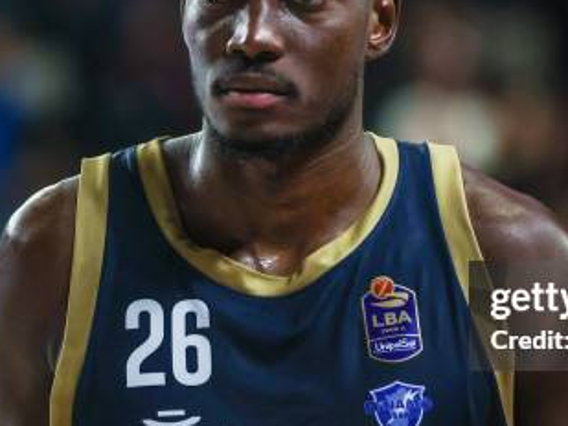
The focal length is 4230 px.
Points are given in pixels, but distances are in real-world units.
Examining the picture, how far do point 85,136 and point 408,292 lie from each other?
12.2 m

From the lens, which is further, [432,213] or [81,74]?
[81,74]

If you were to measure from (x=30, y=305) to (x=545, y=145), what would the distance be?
1202cm

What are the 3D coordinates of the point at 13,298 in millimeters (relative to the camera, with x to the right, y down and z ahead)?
(-429, 136, 6733)

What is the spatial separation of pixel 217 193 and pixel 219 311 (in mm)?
318

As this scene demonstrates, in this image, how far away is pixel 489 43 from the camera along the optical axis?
19981 mm

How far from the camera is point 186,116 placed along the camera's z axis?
18.9 meters

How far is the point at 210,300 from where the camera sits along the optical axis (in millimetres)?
6715

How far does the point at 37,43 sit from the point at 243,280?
1305 cm

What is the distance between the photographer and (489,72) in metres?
19.5

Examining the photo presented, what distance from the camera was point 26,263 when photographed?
6760 millimetres

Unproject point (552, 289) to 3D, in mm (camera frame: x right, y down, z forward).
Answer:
(425, 121, 6701)

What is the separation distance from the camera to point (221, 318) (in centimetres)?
667

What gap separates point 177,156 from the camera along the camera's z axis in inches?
280

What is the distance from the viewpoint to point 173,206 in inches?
274

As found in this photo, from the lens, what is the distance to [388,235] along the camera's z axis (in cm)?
689

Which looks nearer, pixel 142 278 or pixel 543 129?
pixel 142 278

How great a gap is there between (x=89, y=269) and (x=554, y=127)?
40.4ft

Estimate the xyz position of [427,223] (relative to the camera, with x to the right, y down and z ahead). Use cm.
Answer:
(23, 2, 690)

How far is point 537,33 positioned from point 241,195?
44.7 ft
